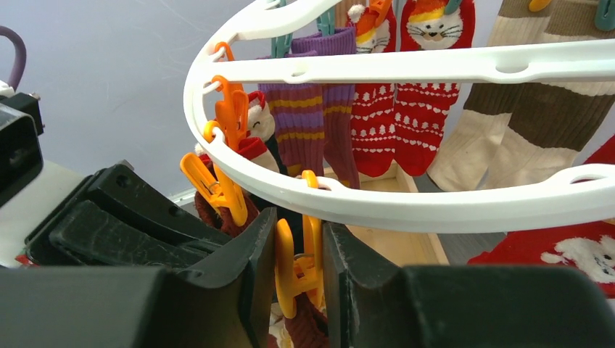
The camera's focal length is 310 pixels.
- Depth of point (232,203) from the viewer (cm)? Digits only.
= 19.7
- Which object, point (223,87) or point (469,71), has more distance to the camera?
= point (223,87)
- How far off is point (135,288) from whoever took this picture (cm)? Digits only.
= 3.3
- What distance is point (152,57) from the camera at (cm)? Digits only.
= 54.7
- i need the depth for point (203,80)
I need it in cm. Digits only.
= 21.3
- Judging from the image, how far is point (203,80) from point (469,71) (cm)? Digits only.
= 16.2
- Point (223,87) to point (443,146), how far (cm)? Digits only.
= 34.2
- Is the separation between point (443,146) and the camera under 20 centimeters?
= Nope.
